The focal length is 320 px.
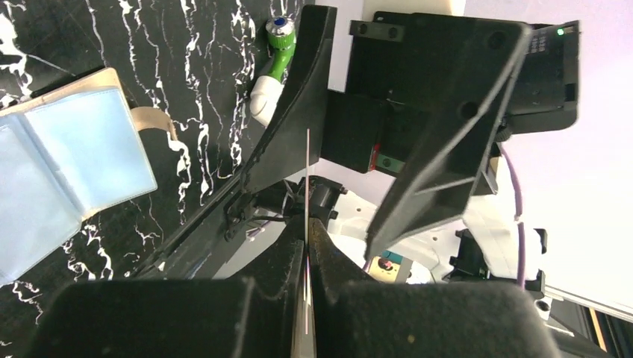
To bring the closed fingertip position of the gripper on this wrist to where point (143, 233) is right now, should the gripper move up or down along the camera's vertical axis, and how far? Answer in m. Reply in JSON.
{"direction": "down", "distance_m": 0.036}

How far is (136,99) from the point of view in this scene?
28.1cm

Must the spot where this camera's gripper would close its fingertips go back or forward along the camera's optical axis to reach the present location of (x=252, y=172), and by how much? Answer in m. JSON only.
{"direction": "forward", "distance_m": 0.040}

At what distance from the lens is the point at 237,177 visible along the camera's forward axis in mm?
498

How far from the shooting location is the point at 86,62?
0.231 metres

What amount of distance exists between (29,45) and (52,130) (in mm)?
53

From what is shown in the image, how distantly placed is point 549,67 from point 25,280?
38.6 cm

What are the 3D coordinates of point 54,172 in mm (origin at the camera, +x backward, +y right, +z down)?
(-224, -180, -7)

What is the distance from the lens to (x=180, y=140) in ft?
1.151

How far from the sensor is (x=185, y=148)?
0.363 metres

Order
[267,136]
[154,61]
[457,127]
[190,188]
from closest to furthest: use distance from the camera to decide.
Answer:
[457,127]
[267,136]
[154,61]
[190,188]

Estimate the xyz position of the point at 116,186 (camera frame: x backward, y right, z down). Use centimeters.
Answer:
(-26.7, -16.1, 0.3)

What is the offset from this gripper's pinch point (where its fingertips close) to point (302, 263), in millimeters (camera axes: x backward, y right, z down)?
(58, 0, 5)

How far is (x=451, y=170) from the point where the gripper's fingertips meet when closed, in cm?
7.4

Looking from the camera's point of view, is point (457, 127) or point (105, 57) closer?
point (457, 127)

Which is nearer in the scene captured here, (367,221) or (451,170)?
(451,170)

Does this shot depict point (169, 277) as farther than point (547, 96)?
Yes

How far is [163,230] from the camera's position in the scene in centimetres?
37.0

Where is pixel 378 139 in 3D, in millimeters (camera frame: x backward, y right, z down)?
(-210, 44, -28)

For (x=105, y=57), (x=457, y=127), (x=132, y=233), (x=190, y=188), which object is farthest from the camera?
(x=190, y=188)

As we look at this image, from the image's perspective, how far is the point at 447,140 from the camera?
0.462 ft

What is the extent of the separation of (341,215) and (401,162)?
0.301 metres

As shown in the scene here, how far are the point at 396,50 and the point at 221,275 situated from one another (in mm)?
475

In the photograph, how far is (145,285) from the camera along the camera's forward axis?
33mm

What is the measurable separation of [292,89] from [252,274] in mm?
141

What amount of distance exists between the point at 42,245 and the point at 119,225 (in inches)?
3.14

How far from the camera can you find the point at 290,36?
1.454 ft
